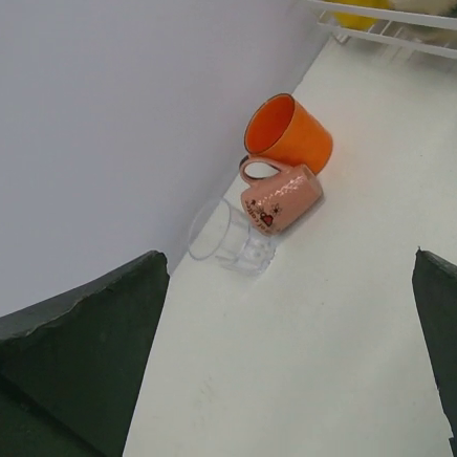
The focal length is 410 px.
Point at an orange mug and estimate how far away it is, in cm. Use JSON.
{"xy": [284, 134], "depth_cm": 49.0}
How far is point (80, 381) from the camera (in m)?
0.09
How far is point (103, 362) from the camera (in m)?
0.10
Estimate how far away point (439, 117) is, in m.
0.45
